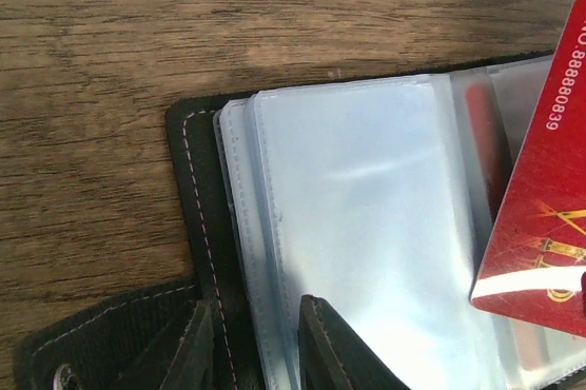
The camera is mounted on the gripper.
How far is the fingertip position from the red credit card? 7.5 centimeters
